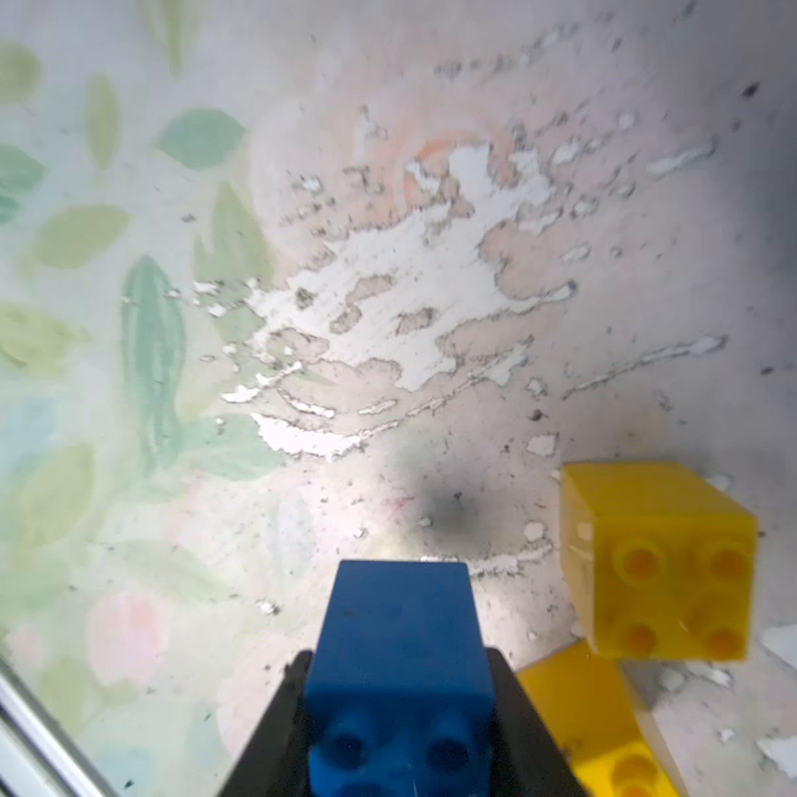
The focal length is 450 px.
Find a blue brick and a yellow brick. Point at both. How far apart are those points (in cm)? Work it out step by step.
Blue brick: pixel (401, 699), depth ≈ 7.0 cm
Yellow brick: pixel (657, 538), depth ≈ 9.2 cm
Gap in the image plane ≈ 5.6 cm
Depth gap = 9.2 - 7.0 = 2.2 cm
Straight-line distance = sqrt(gap in the image plane^2 + depth gap^2) = sqrt(5.6^2 + 2.2^2) = 6.0 cm
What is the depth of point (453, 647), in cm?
7.9
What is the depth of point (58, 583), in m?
0.17
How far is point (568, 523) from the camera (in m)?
0.12
